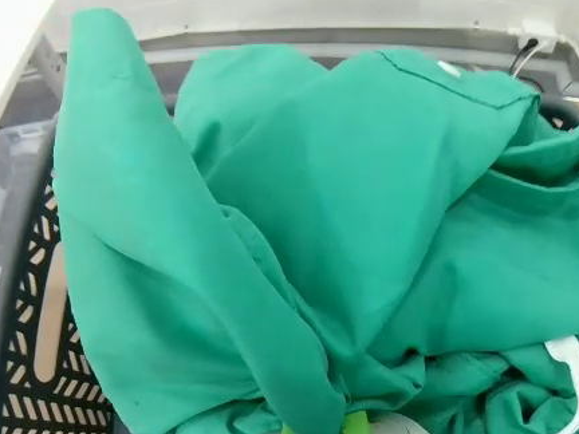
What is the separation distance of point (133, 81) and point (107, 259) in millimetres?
46

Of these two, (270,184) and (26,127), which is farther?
(26,127)

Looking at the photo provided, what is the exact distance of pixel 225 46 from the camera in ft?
5.371

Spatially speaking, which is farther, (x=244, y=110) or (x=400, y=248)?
(x=244, y=110)

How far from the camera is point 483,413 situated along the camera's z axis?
139mm

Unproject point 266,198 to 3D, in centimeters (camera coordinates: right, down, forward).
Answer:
(-0.7, -0.5, 14.1)

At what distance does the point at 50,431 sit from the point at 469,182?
25.5 centimetres

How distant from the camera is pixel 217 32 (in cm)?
163.1

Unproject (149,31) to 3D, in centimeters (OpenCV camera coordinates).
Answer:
(-52.0, -68.2, 164.8)

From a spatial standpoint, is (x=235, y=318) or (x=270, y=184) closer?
(x=235, y=318)

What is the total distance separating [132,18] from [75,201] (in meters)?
1.714

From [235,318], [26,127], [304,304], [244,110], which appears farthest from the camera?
[26,127]

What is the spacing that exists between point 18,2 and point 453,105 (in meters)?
0.675

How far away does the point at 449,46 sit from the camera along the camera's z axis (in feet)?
4.989

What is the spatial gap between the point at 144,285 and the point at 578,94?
1.678 m

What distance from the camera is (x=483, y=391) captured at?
14.0 cm

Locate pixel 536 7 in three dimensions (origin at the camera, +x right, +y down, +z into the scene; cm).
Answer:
(76.6, -68.9, 130.8)

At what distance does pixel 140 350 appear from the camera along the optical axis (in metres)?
0.126

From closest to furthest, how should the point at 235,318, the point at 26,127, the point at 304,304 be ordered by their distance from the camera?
the point at 235,318
the point at 304,304
the point at 26,127

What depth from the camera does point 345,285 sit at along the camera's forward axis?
0.131 m

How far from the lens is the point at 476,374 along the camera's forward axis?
137mm

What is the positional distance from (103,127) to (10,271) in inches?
6.72

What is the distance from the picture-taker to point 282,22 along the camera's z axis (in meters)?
1.557
